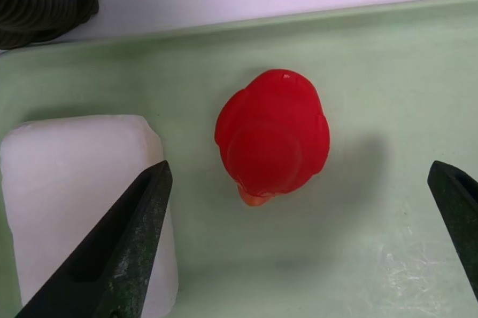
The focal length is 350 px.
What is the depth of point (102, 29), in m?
0.157
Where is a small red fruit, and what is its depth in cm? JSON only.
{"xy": [272, 134], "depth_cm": 12.1}
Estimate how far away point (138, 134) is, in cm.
13.4
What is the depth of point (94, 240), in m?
0.085
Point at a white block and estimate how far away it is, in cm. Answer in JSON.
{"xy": [71, 195], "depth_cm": 13.3}
